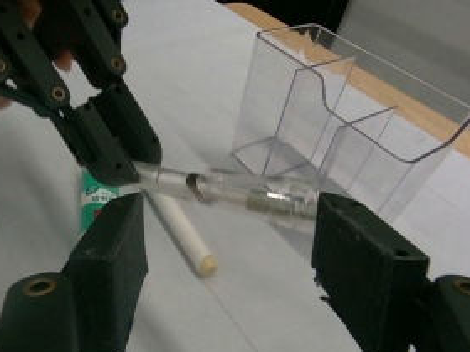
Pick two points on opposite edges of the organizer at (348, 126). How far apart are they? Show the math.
Physical size ≈ 12.9 cm
Edges: (248, 79), (429, 175)
Size in pixels = sqrt((429 - 248)^2 + (175 - 79)^2) = 205 px
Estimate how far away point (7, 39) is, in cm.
12.9
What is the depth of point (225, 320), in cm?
20.5
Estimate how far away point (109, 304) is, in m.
0.07
